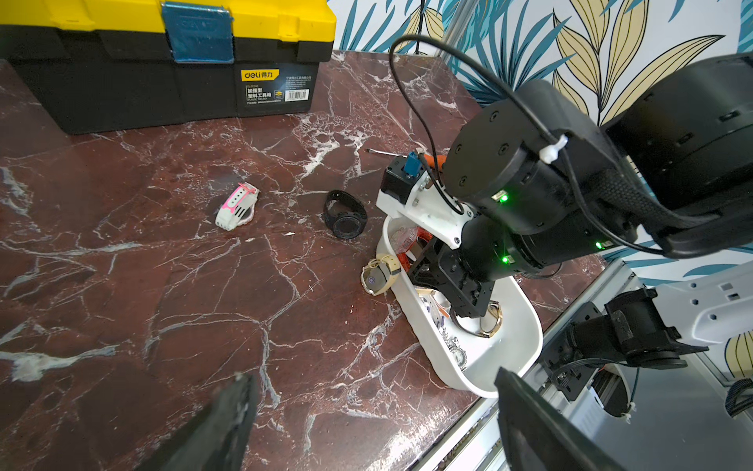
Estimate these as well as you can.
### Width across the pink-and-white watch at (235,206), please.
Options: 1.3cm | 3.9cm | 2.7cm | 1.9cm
3.9cm

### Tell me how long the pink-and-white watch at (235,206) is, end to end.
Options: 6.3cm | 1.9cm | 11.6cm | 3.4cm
6.3cm

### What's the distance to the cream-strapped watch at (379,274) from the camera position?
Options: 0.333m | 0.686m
0.333m

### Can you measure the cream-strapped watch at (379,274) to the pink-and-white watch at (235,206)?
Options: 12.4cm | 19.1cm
19.1cm

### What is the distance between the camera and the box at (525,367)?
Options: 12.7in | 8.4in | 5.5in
12.7in

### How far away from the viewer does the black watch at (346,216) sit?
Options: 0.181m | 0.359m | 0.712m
0.359m

